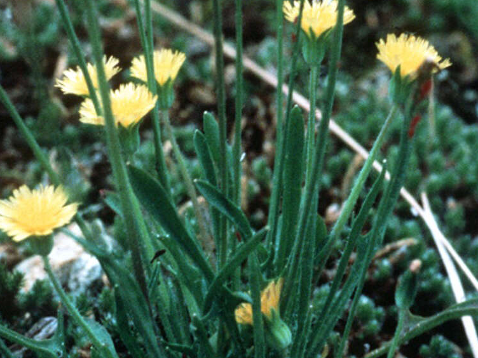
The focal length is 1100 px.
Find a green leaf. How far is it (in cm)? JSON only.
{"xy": [291, 182], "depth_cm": 18.6}
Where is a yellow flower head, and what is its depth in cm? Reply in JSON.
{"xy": [33, 212], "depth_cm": 16.9}
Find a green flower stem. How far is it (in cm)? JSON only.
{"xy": [136, 239], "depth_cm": 16.7}
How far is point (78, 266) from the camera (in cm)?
25.7
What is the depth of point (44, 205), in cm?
17.1
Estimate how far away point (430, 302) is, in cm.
26.2
